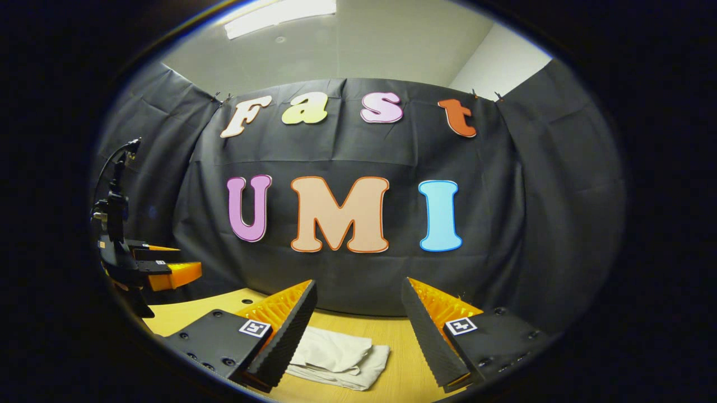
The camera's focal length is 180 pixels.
The black booth wall at [347, 280] sits 0.543 meters from the camera.
The spot at [340, 234] appears at a camera distance of 0.535 meters.
From the viewpoint of this photo, the wooden table at [401, 338] is 0.366 meters away.
The distance from the camera to the spot at [386, 215] is 0.538 meters.
The camera is separated from the spot at [390, 213] by 0.539 meters.
The spot at [390, 213] lies at a distance from the wooden table at [401, 338] of about 0.441 meters.
